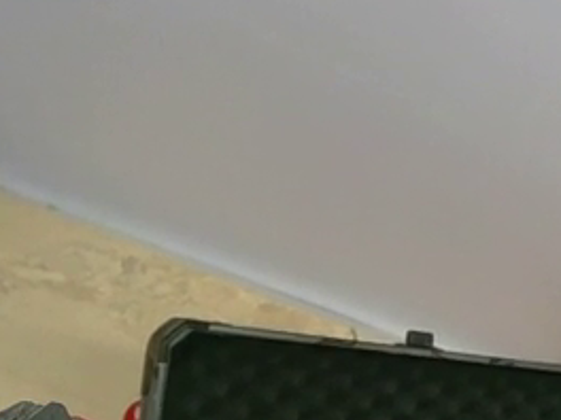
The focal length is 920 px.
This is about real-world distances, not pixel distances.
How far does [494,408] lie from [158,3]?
1.303 feet

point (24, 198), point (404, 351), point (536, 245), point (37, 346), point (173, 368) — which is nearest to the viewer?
point (173, 368)

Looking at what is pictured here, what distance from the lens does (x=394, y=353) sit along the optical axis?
1.899 feet

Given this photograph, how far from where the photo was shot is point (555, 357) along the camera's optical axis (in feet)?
2.807

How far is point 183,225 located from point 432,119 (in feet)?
0.834

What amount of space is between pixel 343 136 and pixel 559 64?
185mm

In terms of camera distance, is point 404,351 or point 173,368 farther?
point 404,351

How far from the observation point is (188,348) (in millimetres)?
538

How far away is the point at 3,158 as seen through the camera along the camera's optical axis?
0.847 metres

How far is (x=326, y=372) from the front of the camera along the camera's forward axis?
1.874 feet

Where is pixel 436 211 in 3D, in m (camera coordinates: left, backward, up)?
(-0.138, -0.786, -0.002)

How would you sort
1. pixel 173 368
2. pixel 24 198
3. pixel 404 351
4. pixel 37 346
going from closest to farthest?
pixel 173 368 < pixel 404 351 < pixel 37 346 < pixel 24 198

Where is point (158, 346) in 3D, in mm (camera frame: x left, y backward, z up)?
(68, -529, -79)

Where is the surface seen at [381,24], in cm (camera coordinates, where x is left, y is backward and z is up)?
(-7.9, -69.8, 14.0)

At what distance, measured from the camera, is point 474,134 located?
0.736 m

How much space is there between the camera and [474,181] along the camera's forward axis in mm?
761

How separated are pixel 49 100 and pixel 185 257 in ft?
0.591

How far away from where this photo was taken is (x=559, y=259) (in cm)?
79.0

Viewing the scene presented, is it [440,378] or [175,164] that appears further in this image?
[175,164]

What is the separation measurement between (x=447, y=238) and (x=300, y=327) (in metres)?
0.157

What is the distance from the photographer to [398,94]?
730 mm

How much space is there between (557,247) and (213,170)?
0.309 metres

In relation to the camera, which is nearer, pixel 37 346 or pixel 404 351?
pixel 404 351
